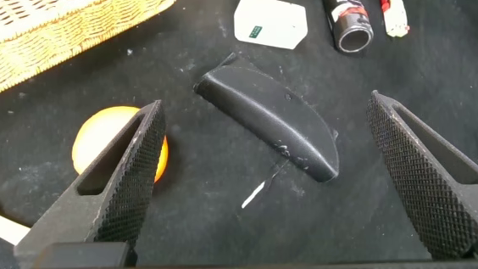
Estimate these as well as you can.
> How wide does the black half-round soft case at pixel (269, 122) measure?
around 6.2 centimetres
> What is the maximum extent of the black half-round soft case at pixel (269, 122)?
around 16.5 centimetres
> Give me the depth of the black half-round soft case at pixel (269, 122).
around 28.1 centimetres
